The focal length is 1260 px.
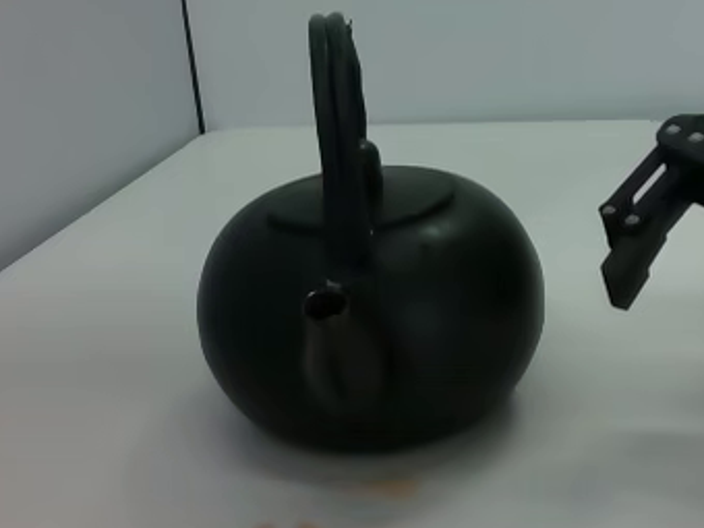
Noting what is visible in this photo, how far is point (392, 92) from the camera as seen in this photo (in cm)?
89.4

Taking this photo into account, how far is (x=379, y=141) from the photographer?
0.860m

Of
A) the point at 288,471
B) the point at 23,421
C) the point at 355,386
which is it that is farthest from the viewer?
the point at 23,421

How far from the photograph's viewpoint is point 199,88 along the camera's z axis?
0.934m

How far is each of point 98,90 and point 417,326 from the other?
441 millimetres

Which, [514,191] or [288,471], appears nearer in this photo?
[288,471]

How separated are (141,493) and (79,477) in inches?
1.23

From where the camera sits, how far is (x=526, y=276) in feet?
1.521

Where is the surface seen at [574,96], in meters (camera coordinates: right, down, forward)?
(0.152, -0.115, 0.857)

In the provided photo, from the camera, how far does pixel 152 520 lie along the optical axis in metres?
0.451

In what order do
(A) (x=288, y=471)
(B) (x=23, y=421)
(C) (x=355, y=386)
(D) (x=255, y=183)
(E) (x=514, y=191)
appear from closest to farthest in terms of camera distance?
(C) (x=355, y=386) < (A) (x=288, y=471) < (B) (x=23, y=421) < (E) (x=514, y=191) < (D) (x=255, y=183)

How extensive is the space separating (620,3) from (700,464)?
45.3 centimetres

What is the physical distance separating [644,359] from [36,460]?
0.807 ft

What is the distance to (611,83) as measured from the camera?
2.774 feet

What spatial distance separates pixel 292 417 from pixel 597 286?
20.6cm

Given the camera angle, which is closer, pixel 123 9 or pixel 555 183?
pixel 555 183

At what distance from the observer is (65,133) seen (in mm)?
774

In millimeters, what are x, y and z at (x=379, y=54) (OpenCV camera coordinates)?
(20, -148, 884)

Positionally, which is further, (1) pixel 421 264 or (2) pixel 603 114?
(2) pixel 603 114

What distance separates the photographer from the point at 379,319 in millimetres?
425

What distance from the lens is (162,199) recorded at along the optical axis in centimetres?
79.9

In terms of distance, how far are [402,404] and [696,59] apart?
0.478 meters

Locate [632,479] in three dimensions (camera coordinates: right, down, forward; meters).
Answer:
(0.095, 0.073, 0.438)
